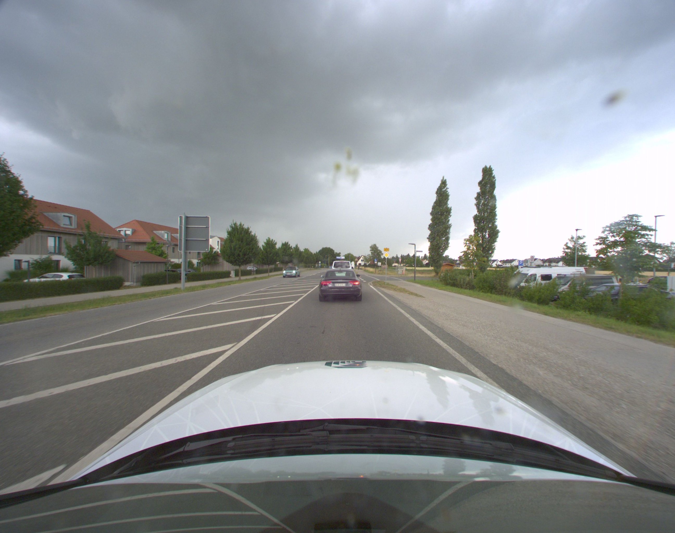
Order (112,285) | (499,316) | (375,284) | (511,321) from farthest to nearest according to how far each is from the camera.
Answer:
(112,285)
(375,284)
(499,316)
(511,321)

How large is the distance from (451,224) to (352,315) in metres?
35.9

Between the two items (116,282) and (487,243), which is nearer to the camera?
(116,282)

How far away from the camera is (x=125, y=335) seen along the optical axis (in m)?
5.64

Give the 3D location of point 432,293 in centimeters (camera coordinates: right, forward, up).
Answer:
(556, 1546, -172)

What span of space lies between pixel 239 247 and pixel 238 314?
25715 mm

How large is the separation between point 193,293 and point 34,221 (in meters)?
6.86

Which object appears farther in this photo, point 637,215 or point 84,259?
point 84,259

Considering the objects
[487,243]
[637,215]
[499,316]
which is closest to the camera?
[499,316]

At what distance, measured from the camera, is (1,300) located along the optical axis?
47.5ft

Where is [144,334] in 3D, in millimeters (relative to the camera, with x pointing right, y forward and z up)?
(-4492, 5741, -1562)

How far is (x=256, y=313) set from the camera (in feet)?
26.8

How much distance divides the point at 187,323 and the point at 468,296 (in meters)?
13.8

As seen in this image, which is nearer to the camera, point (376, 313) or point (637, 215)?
point (376, 313)

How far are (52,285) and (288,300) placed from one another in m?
17.8

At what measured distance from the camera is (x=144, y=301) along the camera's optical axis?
38.1 feet

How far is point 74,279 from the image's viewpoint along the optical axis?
18591mm

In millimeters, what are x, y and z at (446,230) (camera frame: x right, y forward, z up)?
(15736, 37992, 5116)

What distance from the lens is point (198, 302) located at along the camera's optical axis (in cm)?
1097

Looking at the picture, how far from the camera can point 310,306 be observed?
9.44 metres

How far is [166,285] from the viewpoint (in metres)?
25.9

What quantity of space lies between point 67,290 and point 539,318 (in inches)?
1082

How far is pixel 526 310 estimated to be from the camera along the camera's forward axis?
982cm
